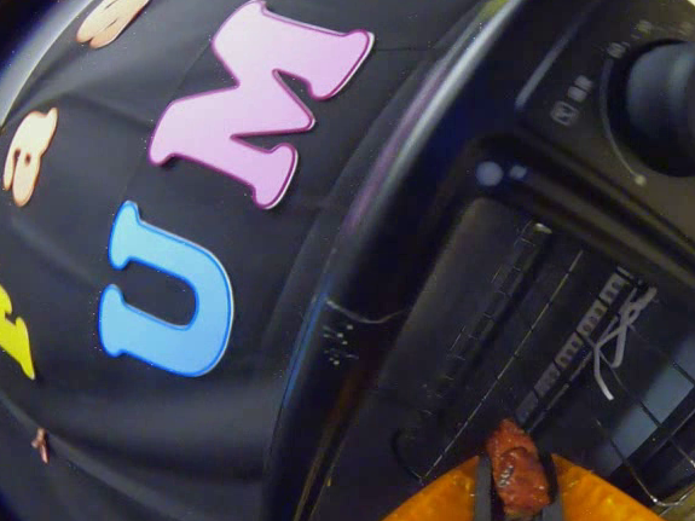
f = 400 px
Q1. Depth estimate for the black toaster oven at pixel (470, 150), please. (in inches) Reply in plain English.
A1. I'd estimate 2.5 inches.

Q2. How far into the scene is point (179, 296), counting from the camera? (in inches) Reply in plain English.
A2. Close to 27.9 inches.

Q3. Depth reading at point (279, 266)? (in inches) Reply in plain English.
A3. I'd estimate 27.0 inches.

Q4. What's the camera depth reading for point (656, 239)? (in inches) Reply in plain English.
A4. Somewhere near 2.7 inches.

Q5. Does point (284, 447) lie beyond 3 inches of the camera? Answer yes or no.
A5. yes

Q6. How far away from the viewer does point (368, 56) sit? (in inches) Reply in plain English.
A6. Looks like 23.5 inches.

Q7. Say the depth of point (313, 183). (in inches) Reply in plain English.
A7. Approximately 25.7 inches.

